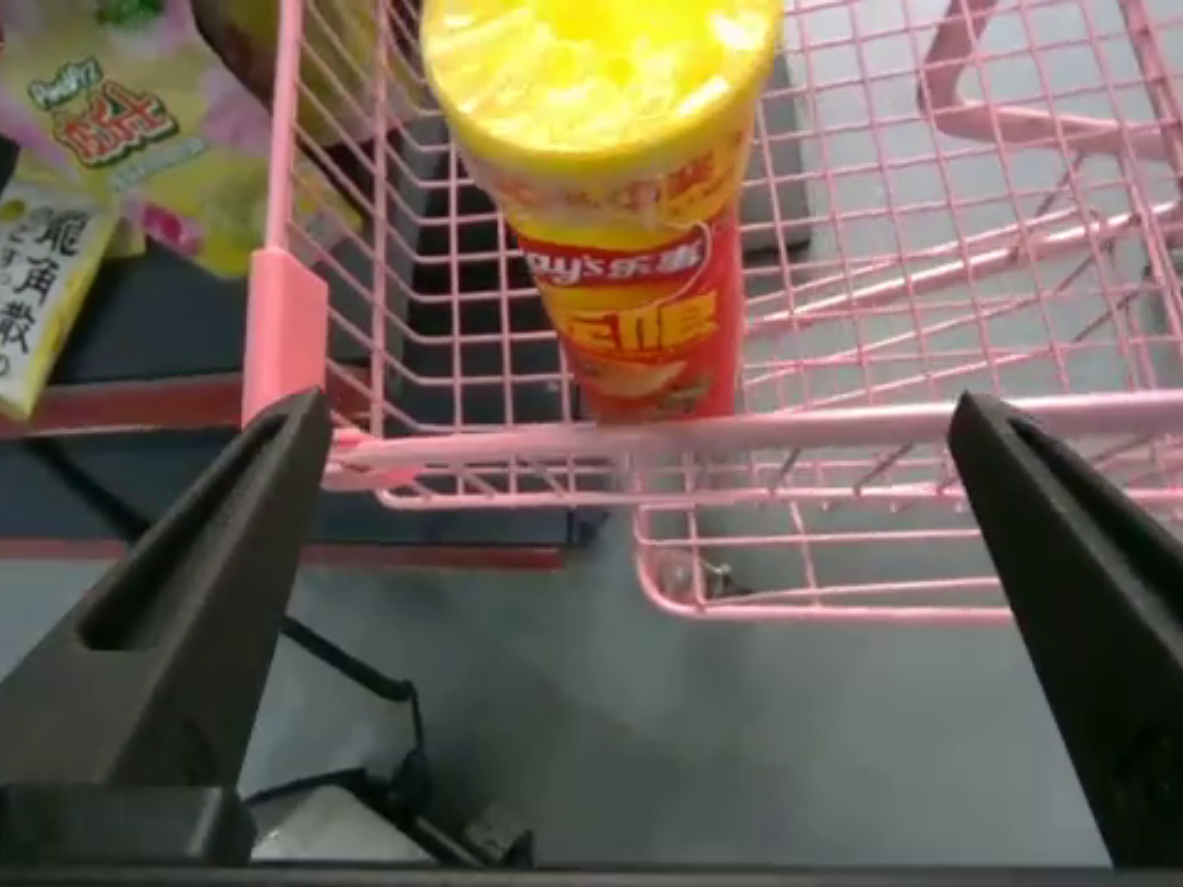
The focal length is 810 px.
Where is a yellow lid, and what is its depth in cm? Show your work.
Position in the image: (585, 85)
Opposite edges: (434, 87), (757, 87)
Apparent span = 757 - 434 = 323 px
True span ≈ 5.9 cm
Distance from the camera = focal length · true span / apparent span = 810 · 5.9 / 323 = 14.8 cm
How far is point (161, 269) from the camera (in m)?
0.57
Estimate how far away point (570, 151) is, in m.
0.14
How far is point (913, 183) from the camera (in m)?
1.01
